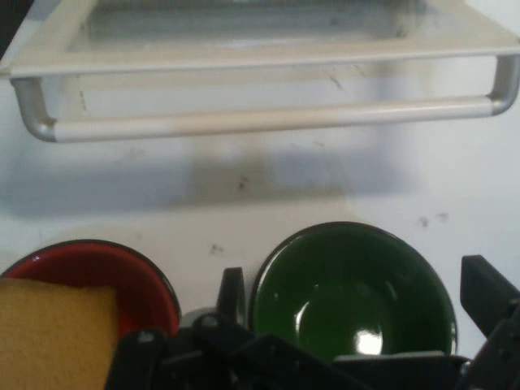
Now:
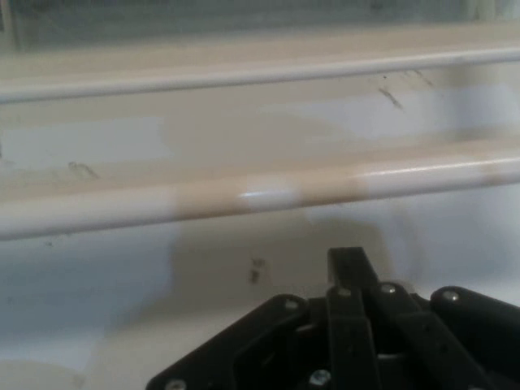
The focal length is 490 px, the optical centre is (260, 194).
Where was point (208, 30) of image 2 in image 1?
[219, 31]
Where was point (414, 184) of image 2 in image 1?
[317, 122]
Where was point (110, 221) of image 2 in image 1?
[168, 132]
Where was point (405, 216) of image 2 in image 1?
[336, 156]
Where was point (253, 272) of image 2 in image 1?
[240, 184]
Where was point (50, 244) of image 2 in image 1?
[118, 162]
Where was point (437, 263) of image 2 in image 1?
[351, 183]
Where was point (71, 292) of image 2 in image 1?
[131, 189]
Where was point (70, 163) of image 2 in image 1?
[128, 115]
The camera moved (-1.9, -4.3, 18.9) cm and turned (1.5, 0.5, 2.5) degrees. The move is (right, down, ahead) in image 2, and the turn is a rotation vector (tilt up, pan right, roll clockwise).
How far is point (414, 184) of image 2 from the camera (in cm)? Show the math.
Same point in image 1: (317, 122)
Lens distortion: small
Without the rotation = (317, 122) rotated by (-1.5, -0.5, -2.5) degrees = (310, 133)
Shift in x = 310 - 414 = -104 px
Pixels from centre = 310 - 260 = 50 px
Depth = (focal length * move right - pixels from centre * move ahead) / shift = (490 * (-1.9) - 50 * 18.9) / (-104) = (-931 - 945) / (-104) = -1876 / (-104) = 18.0 cm
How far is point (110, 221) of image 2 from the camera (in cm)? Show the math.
Same point in image 1: (168, 132)
Lens distortion: small
Without the rotation = (168, 132) rotated by (-1.5, -0.5, -2.5) degrees = (161, 149)
Shift in y = 149 - 221 = -72 px
Pixels from centre = 149 - 194 = -45 px
Depth = (focal length * move down - pixels from centre * move ahead) / shift = (490 * (-4.3) - (-45) * 18.9) / (-72) = (-2107 - (-850.5)) / (-72) = -1256.5 / (-72) = 17.5 cm
